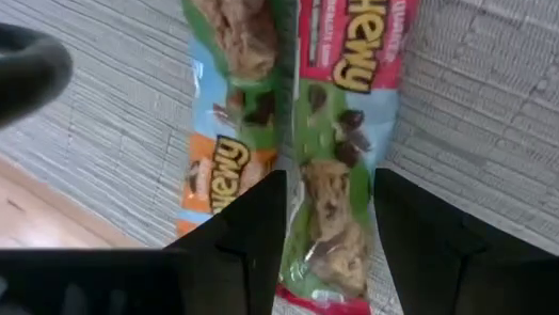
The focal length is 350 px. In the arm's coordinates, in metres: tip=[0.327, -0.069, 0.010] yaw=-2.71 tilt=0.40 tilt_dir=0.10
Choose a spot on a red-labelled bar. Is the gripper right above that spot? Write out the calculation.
Red-labelled bar: pixel (330, 197)
Where the gripper would land: (333, 186)
Gap right in the image ≈ -0.001 m
Gap up in the image ≈ -0.004 m
Image right, in the arm's axes = (cos(yaw), sin(yaw)) = (cos(-2.71), sin(-2.71)) = (-0.908, -0.418)
Image up, in the arm's axes = (-sin(yaw), cos(yaw)) = (0.418, -0.908)
Move = gap right × image right + gap up × image up = -0.001 × (-0.908, -0.418) + (-0.004) × (0.418, -0.908) = (-0.001, 0.004) m
Target = tip + move = (0.327, -0.069) + (-0.001, 0.004) = (0.326, -0.065) m
Length of the move = √((-0.001)² + 0.004²) = 0.004 m
Lined up (within 0.02 m)? 0.004 < 0.02, so yes
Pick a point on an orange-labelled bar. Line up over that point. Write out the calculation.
Orange-labelled bar: pixel (222, 91)
Where the gripper would land: (333, 186)
Gap right in the image ≈ -0.039 m
Gap up in the image ≈ 0.029 m
Image right, in the arm's axes = (cos(yaw), sin(yaw)) = (cos(-2.71), sin(-2.71)) = (-0.908, -0.418)
Image up, in the arm's axes = (-sin(yaw), cos(yaw)) = (0.418, -0.908)
Move = gap right × image right + gap up × image up = -0.039 × (-0.908, -0.418) + 0.029 × (0.418, -0.908) = (0.048, -0.010) m
Target = tip + move = (0.327, -0.069) + (0.048, -0.010) = (0.375, -0.079) m
Length of the move = √(0.048² + (-0.010)²) = 0.049 m
Already lined up (within 0.02 m)? 0.049 ≥ 0.02, so no
